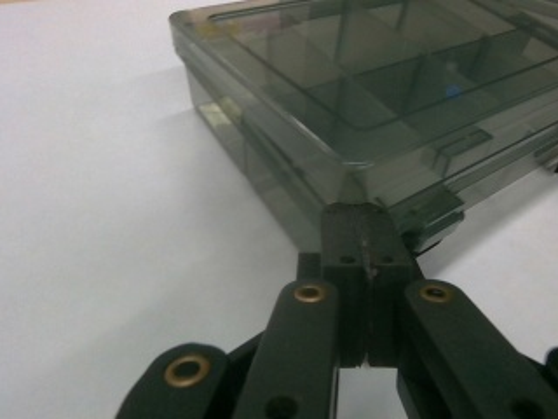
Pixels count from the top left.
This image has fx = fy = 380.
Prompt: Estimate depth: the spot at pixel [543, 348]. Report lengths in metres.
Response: 0.128 m.

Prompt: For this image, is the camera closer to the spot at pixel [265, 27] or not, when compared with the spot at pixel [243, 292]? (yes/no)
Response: No.

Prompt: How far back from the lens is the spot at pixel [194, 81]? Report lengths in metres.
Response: 0.181 m.

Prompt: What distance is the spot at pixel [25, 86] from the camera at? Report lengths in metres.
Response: 0.209 m.

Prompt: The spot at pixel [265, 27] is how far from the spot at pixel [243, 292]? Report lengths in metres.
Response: 0.127 m.

